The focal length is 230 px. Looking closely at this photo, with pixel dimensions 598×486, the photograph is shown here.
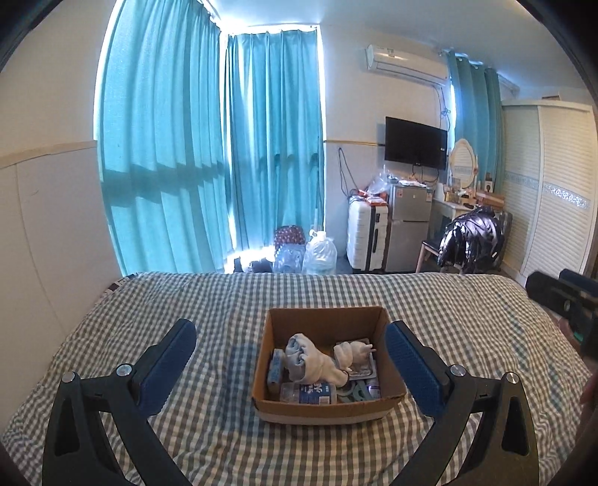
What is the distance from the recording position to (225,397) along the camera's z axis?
0.344 metres

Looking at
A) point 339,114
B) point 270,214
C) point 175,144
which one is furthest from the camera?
point 270,214

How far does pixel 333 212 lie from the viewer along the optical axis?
2191mm

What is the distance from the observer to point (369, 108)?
1754 millimetres

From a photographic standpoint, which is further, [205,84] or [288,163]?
[288,163]

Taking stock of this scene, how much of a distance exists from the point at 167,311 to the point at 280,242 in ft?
5.695

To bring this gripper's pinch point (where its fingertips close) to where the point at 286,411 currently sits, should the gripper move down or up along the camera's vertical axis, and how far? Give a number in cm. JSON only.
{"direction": "down", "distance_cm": 17.9}

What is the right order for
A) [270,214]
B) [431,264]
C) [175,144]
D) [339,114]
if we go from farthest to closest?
[270,214], [339,114], [431,264], [175,144]

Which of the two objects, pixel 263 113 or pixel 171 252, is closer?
pixel 171 252

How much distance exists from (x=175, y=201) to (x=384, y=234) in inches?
62.22

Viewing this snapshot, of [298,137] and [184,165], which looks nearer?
[184,165]

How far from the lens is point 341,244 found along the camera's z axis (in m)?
2.304

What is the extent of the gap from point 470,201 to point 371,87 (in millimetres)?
1479

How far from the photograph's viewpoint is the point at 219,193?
1889 millimetres

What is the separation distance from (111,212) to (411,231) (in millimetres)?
2090

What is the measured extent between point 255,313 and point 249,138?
1.933 m

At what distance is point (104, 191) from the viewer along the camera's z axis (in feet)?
2.014

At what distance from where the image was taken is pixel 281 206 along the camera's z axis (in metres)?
2.311

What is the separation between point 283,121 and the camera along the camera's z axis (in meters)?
1.948

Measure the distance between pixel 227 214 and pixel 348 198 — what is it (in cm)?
117.9

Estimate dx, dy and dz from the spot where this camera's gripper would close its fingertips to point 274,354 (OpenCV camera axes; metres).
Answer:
(-0.028, 0.141, 0.252)

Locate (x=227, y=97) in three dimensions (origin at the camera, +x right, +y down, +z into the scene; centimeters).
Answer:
(-60.0, -149.5, 174.1)

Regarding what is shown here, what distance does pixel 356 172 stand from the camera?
6.630 ft

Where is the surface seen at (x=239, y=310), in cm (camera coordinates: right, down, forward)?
(-12.5, 13.2, 53.9)

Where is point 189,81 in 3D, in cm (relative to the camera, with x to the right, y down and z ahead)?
(-62.8, -108.2, 101.9)

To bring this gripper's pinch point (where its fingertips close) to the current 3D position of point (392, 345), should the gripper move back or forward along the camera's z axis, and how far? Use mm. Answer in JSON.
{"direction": "back", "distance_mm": 35}

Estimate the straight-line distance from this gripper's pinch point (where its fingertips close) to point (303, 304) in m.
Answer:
0.435
